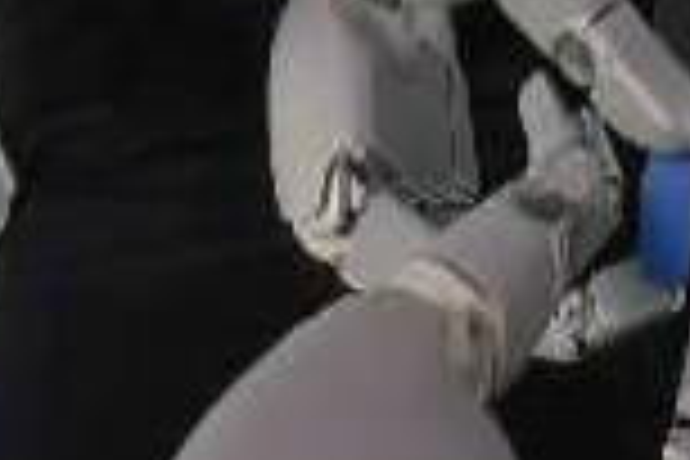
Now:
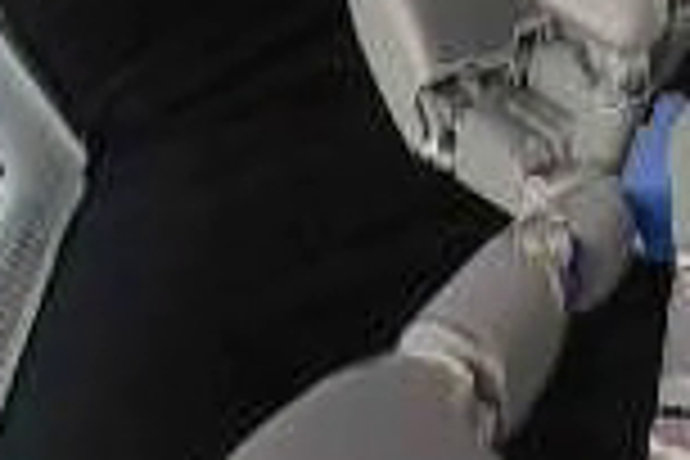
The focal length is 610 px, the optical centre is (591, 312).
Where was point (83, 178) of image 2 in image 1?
[8, 208]
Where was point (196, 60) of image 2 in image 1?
[139, 129]
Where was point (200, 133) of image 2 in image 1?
[130, 202]
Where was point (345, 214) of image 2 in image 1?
[260, 328]
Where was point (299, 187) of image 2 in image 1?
[220, 288]
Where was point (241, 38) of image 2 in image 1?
[187, 121]
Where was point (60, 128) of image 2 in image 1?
out of view
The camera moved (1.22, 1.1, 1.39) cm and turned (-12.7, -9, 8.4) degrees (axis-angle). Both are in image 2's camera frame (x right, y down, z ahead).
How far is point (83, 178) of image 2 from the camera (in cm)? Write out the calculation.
Match in image 1: (8, 208)
Lens distortion: too large to triangulate
Depth by eye: about 128.9 cm
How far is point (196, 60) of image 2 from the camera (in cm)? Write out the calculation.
Match in image 1: (139, 129)
Lens distortion: too large to triangulate
Depth by eye: about 116.2 cm
